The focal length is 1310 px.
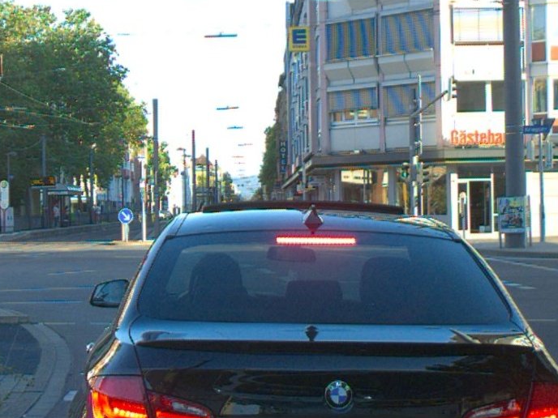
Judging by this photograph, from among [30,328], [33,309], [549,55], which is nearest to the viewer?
[30,328]

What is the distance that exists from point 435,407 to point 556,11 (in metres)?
56.0

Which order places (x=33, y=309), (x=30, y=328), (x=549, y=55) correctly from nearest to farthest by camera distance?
(x=30, y=328)
(x=33, y=309)
(x=549, y=55)

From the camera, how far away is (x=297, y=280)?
4051 mm

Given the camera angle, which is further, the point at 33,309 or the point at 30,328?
the point at 33,309

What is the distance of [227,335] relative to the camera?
13.3ft

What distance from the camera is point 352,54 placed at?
61.0 meters

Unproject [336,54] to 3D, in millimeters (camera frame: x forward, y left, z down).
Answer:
(61798, -2647, -6918)

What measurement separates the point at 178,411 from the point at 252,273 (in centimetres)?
49

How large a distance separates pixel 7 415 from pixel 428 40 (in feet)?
165

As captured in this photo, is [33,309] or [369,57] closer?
[33,309]

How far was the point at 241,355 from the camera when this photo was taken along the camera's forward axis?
397 cm

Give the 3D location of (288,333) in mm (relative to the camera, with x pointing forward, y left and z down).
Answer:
(4012, -27, 363)

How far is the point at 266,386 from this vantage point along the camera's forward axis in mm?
4095

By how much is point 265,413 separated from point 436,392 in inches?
20.5

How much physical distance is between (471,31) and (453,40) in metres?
0.84

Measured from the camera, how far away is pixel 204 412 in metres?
4.03

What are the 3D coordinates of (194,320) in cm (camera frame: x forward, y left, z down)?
(414, 27, 34)

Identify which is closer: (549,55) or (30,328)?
(30,328)

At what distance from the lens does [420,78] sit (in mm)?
54832

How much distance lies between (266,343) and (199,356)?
0.67 ft

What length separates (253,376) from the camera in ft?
12.9

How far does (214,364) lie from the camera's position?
158 inches
